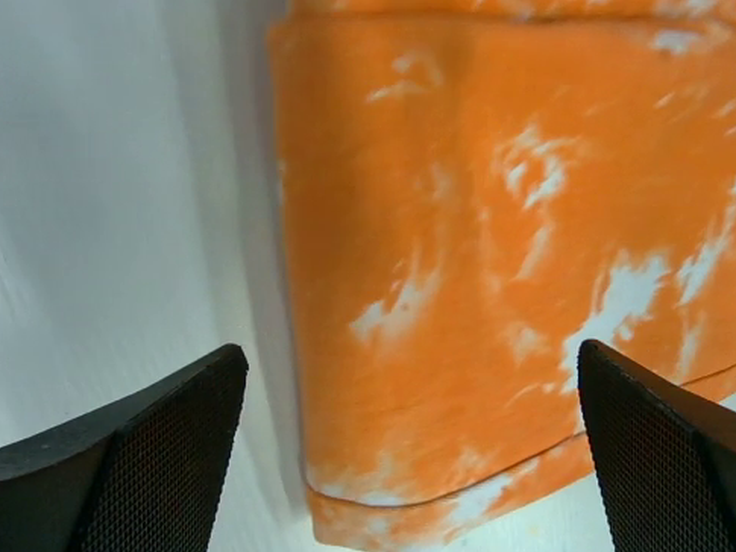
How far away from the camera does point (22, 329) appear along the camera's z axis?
0.183 m

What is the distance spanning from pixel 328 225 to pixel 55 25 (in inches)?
3.65

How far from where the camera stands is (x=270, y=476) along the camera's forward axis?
0.232m

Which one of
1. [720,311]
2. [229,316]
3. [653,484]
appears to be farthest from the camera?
[720,311]

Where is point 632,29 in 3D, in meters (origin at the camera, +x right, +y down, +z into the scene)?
(0.091, -0.085, 0.199)

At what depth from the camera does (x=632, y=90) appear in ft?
0.676

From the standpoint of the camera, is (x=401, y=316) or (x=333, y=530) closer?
(x=401, y=316)

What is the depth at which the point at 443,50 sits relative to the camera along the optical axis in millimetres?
173

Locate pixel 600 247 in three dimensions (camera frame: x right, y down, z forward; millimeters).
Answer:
(98, -12, 243)

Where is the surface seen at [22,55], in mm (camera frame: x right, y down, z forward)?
(-94, -60, 168)

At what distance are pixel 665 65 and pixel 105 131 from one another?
7.47 inches

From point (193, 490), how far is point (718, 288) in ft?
0.922

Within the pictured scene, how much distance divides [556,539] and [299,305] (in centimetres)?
22.6

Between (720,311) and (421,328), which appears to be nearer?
(421,328)

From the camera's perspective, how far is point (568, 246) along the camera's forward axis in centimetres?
23.2

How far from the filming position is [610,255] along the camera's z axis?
0.248m

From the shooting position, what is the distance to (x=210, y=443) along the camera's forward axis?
126 millimetres

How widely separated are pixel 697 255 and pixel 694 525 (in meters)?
0.230

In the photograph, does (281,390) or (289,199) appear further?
(281,390)

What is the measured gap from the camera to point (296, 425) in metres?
0.233

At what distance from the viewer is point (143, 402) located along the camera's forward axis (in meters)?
0.106

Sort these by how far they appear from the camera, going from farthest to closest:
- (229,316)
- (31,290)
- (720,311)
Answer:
(720,311) → (229,316) → (31,290)

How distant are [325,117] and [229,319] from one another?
0.080 m
